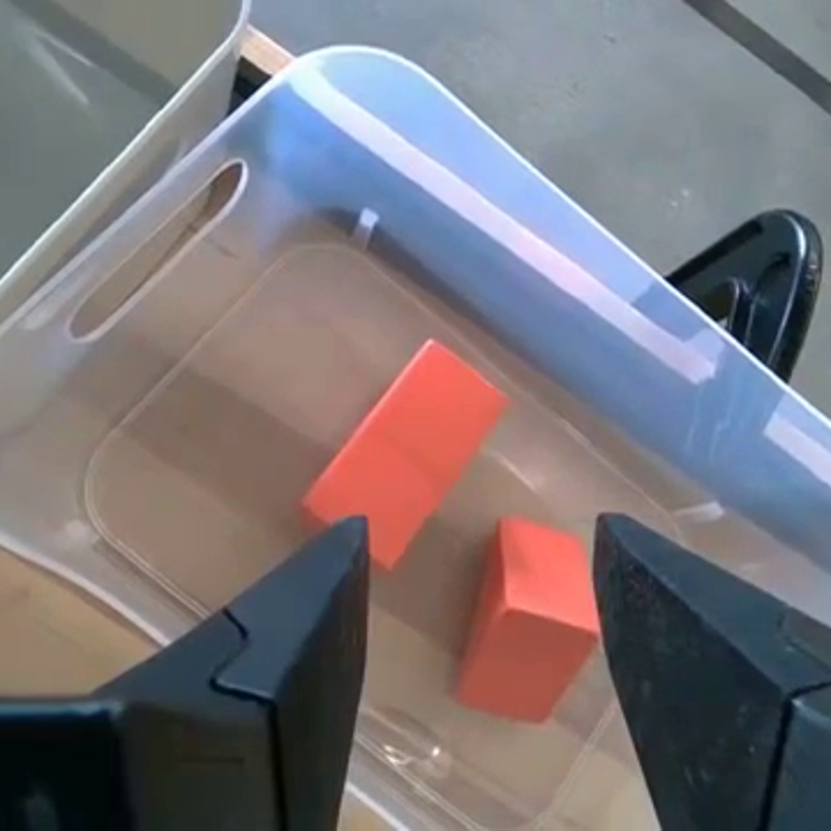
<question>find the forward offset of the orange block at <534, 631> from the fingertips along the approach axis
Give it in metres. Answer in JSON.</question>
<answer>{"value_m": 0.076}</answer>
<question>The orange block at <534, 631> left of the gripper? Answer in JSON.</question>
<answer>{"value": false}</answer>
